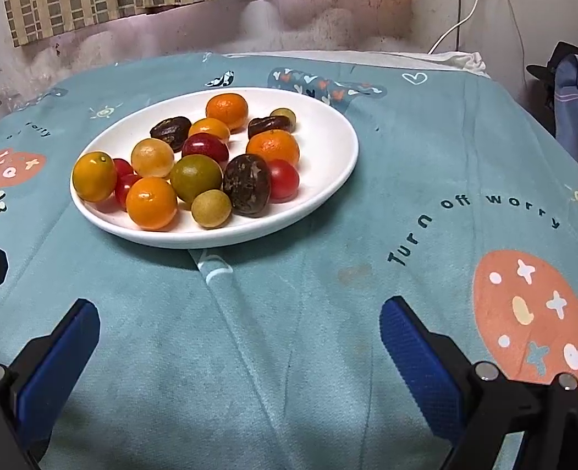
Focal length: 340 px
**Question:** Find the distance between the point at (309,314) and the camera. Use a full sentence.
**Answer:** The point at (309,314) lies at roughly 0.193 metres from the camera.

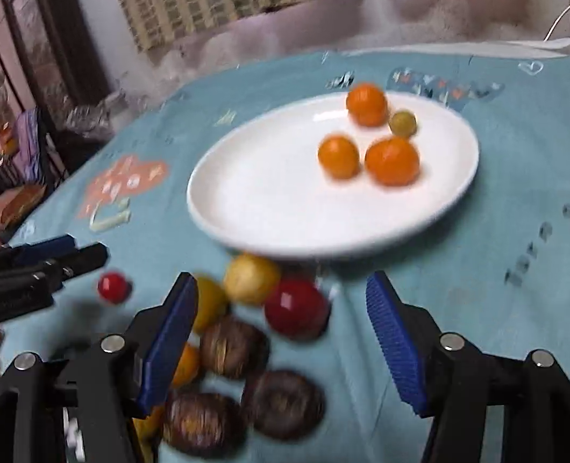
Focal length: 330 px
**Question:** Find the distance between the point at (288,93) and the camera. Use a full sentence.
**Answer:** The point at (288,93) lies at roughly 0.481 metres from the camera.

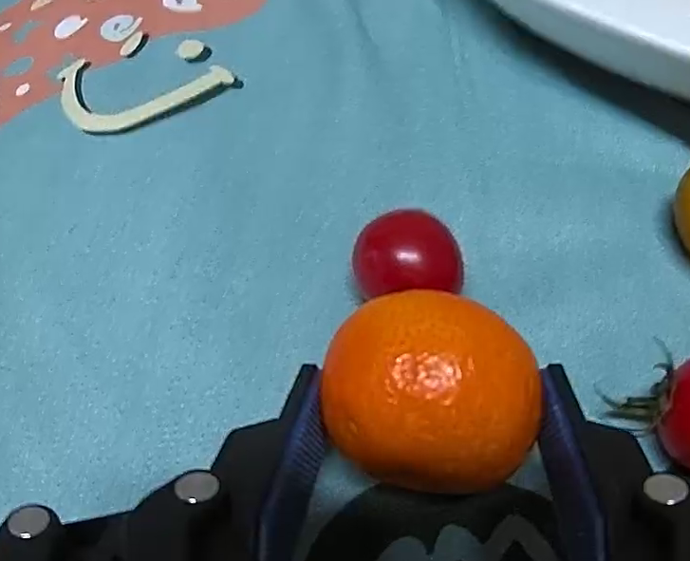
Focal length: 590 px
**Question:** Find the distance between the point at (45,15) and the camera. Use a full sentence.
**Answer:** The point at (45,15) lies at roughly 0.244 metres from the camera.

